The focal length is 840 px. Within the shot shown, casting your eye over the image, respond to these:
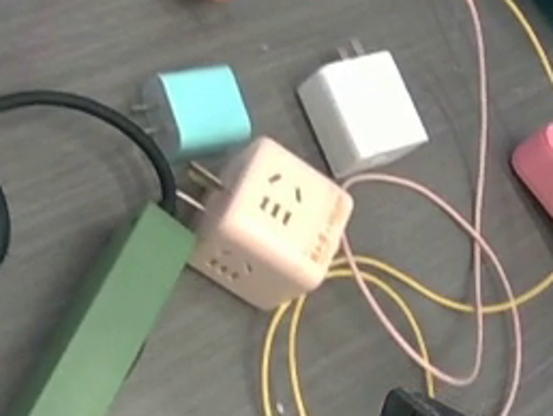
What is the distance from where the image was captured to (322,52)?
0.518 metres

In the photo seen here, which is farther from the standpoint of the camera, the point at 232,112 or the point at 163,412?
the point at 232,112

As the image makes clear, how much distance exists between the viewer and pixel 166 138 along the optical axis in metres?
0.425

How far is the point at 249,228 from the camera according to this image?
0.377m

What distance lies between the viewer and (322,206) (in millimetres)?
403

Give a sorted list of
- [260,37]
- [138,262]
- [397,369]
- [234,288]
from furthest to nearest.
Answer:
[260,37] > [397,369] > [234,288] > [138,262]

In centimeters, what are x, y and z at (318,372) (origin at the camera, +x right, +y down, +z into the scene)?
(2.1, 8.6, 44.0)

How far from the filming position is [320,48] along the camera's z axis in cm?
51.8

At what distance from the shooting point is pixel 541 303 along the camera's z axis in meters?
0.538

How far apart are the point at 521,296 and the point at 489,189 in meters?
0.069

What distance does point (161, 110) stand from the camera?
423mm

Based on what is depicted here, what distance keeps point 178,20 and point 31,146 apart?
120mm

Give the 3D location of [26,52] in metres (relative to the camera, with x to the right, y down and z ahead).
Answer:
(-0.124, -0.077, 0.417)

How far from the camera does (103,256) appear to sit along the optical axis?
0.374m

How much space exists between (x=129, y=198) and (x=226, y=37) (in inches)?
4.72

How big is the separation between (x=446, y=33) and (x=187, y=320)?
0.920ft

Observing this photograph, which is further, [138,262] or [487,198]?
[487,198]

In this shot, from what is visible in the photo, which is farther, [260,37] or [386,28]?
[386,28]

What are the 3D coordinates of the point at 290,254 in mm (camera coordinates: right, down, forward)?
(5, 21, 384)

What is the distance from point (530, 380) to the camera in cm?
51.3

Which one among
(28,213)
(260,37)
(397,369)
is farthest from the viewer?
(260,37)

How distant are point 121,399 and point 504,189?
29.3 centimetres

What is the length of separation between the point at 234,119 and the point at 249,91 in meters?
0.051
